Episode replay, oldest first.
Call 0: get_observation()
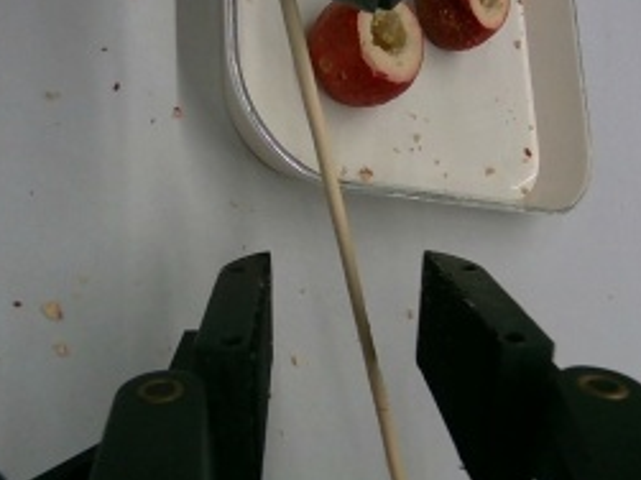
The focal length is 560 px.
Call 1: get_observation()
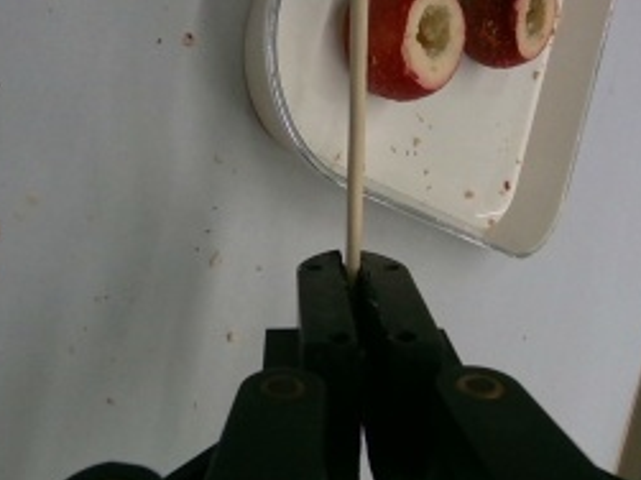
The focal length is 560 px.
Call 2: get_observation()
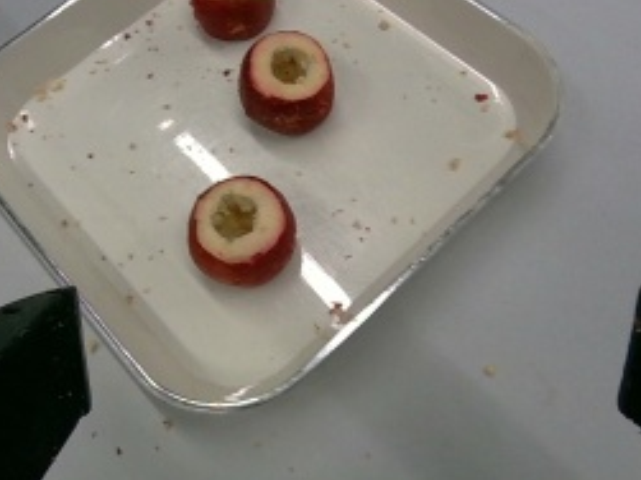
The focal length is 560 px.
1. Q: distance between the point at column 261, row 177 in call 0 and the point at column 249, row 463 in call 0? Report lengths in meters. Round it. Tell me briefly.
The distance is about 0.09 metres.
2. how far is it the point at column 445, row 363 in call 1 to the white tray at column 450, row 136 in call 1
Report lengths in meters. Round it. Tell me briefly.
Around 0.12 metres.
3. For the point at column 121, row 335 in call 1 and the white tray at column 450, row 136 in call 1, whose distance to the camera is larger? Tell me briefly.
The white tray at column 450, row 136 in call 1, by depth.
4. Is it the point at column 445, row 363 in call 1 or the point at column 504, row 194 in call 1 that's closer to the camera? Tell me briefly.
The point at column 445, row 363 in call 1, it seems.
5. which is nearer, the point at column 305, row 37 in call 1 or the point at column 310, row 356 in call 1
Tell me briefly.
That's the point at column 310, row 356 in call 1.
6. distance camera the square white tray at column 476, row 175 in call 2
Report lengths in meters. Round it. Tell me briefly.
I'd say 0.17 metres.
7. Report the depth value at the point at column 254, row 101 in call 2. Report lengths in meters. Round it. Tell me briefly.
Roughly 0.17 metres from the viewpoint.
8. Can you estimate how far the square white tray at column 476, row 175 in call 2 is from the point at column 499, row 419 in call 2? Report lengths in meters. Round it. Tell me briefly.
Somewhere around 0.07 metres.
